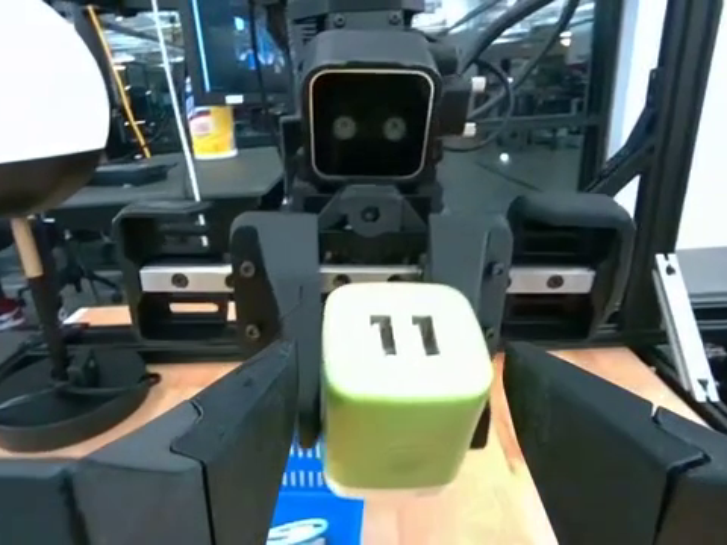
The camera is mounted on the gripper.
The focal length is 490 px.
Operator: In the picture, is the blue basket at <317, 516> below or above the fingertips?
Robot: below
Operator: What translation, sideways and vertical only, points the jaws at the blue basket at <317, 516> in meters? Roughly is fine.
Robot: 0.03 m left and 0.23 m down
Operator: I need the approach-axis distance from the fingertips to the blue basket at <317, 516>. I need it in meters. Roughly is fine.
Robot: 0.18 m
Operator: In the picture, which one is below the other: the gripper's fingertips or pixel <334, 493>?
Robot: pixel <334, 493>
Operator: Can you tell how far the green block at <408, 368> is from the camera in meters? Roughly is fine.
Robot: 0.10 m
